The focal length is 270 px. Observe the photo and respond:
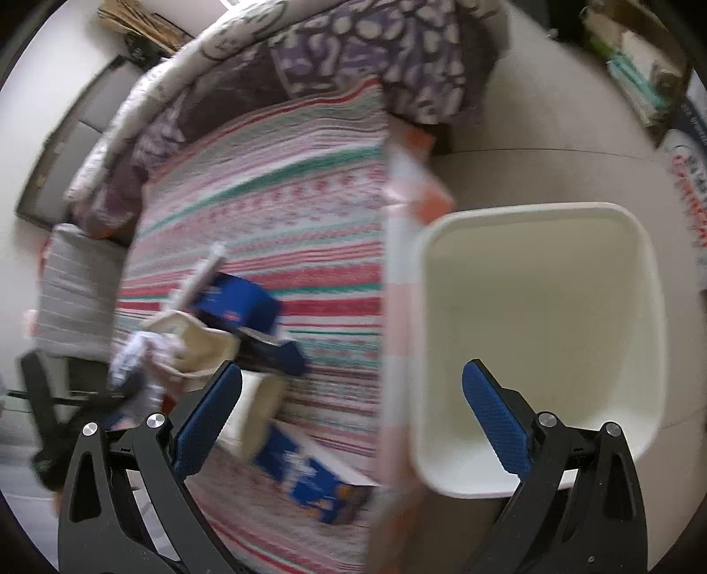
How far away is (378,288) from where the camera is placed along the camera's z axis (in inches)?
8.58

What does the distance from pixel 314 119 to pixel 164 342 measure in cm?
31.9

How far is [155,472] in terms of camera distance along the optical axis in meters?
0.042

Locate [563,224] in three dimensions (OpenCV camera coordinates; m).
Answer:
(0.181, -0.055, 0.179)

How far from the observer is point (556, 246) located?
0.650 ft

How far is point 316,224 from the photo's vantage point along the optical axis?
260 mm

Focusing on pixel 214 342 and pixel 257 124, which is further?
pixel 257 124

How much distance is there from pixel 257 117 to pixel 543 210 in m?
0.431

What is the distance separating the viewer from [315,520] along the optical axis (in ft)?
0.616

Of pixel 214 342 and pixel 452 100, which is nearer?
pixel 214 342

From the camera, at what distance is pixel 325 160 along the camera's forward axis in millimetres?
265

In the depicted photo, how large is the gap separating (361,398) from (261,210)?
23.0 centimetres

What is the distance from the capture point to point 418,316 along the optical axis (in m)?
0.201

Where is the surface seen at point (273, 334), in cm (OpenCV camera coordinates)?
(-6.6, 3.8, 21.6)

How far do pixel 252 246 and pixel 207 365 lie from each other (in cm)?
14.2

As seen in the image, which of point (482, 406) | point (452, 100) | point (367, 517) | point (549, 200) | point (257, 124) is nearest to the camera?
point (482, 406)

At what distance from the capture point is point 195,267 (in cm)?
33.3

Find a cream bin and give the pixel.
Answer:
(544, 318)
